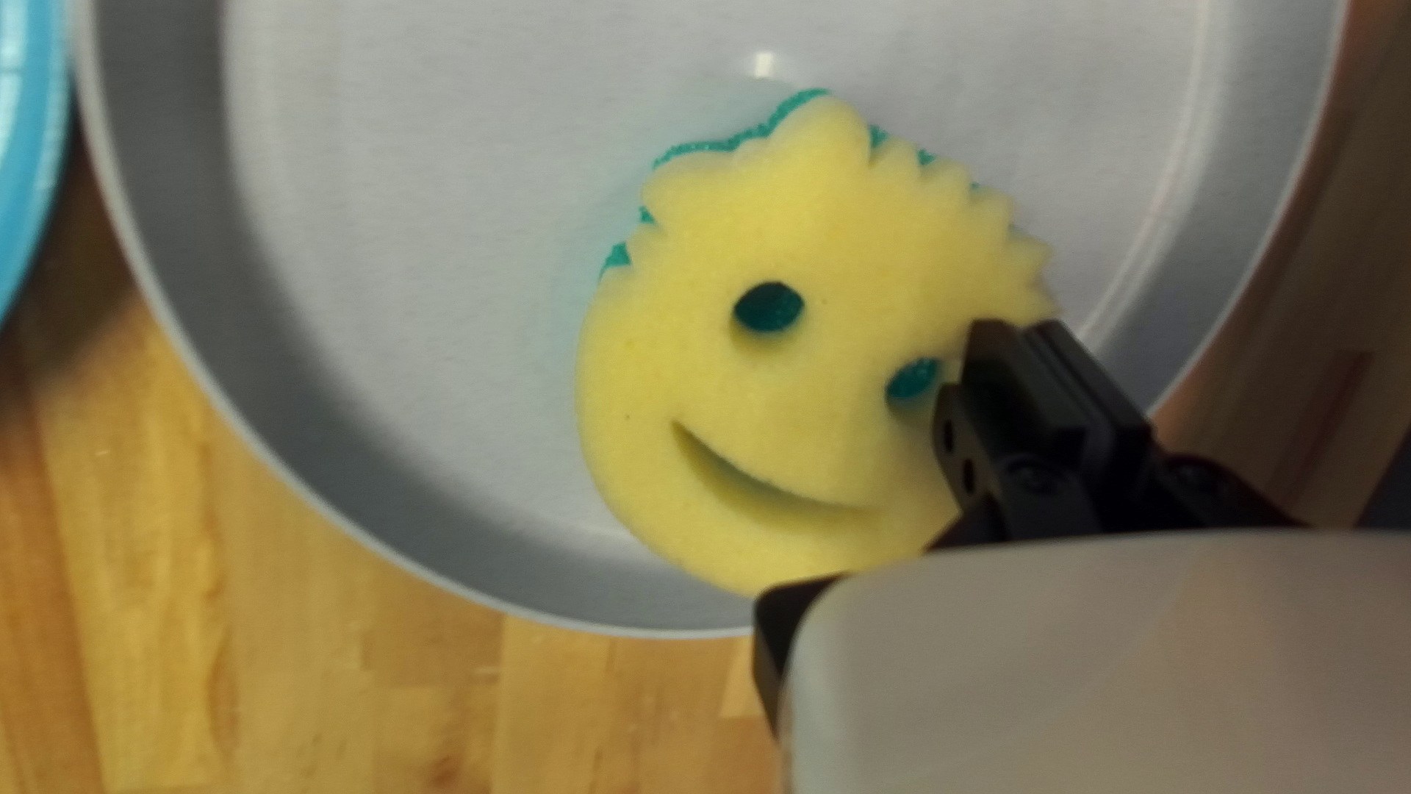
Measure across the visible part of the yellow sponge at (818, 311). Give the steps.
Physical span: about 9.8 cm
Edge pixels: (692, 575), (901, 140)
Apparent span = sqrt((901 - 692)^2 + (575 - 140)^2) = 483 px
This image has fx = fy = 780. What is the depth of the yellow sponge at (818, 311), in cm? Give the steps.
Distance = focal length * physical span / apparent span = 780 * 9.8 / 483 = 15.8 cm
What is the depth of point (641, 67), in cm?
16.4
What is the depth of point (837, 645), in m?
0.072
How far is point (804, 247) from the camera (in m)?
0.146
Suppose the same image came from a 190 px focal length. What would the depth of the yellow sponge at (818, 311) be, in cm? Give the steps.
Distance = focal length * physical span / apparent span = 190 * 9.8 / 483 = 3.9 cm
